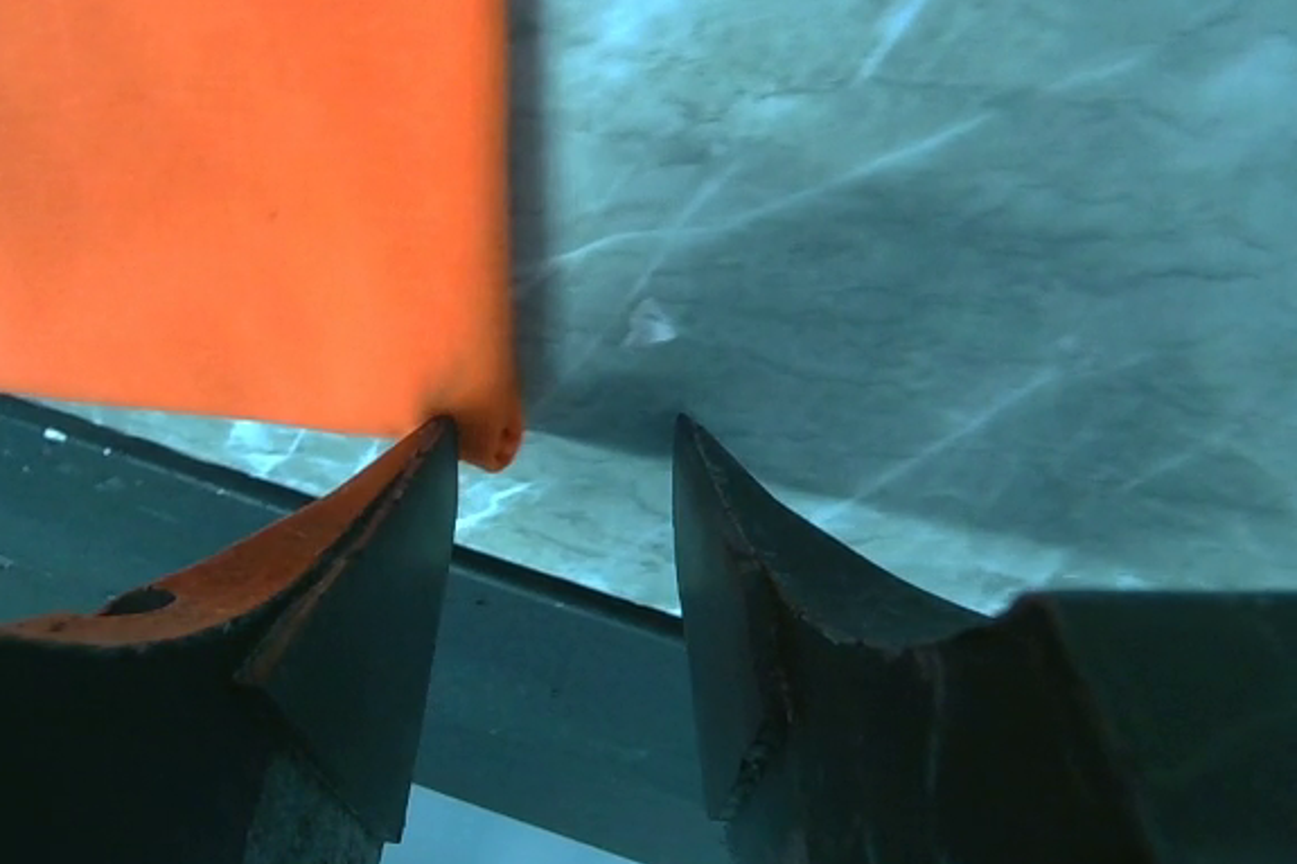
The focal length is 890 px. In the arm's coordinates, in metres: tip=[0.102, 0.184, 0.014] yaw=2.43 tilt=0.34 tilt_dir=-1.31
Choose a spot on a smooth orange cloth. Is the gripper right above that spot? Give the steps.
Smooth orange cloth: at (181, 39)
Spot straight below the gripper: (573, 418)
Gap right in the picture ≈ -0.052 m
Gap up in the picture ≈ 0.065 m
Picture right, in the arm's axes = (cos(yaw), sin(yaw)) = (cos(2.43), sin(2.43)) = (-0.757, 0.653)
Picture up, in the arm's axes = (-sin(yaw), cos(yaw)) = (-0.653, -0.757)
Move = gap right · picture right + gap up · picture up = -0.052 · (-0.757, 0.653) + 0.065 · (-0.653, -0.757) = (-0.003, -0.083) m
Target = tip + move = (0.102, 0.184) + (-0.003, -0.083) = (0.099, 0.101) m
Distance to move = √((-0.003)² + (-0.083)²) = 0.083 m
Lined up (within 0.02 m)? 0.083 ≥ 0.02, so no
